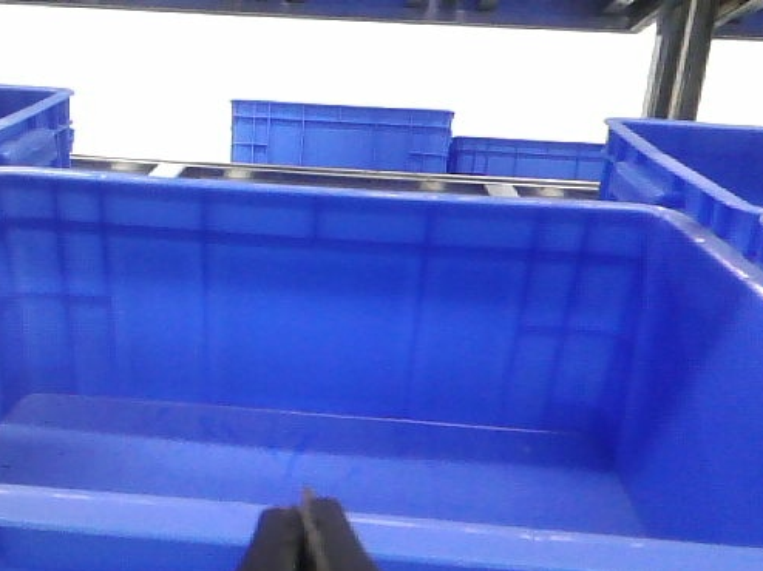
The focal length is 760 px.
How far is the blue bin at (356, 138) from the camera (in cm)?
146.0
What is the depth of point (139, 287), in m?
0.498
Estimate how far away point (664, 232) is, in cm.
43.8
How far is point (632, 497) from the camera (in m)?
0.453
